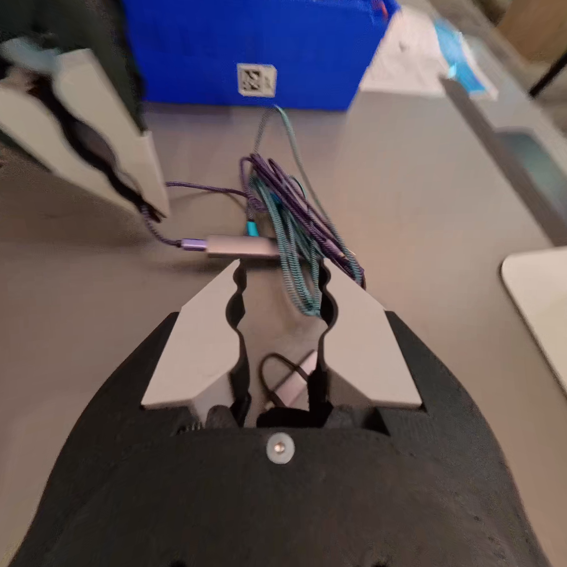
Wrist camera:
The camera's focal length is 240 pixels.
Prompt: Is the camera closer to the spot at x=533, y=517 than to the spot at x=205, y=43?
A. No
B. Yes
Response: B

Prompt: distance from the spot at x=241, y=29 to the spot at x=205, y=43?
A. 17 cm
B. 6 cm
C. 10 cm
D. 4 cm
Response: D

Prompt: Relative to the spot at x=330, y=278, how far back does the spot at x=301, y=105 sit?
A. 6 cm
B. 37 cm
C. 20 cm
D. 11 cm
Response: C

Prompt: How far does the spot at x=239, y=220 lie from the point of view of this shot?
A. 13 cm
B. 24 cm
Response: B

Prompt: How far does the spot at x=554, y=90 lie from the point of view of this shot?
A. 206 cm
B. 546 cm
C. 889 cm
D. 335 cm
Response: A

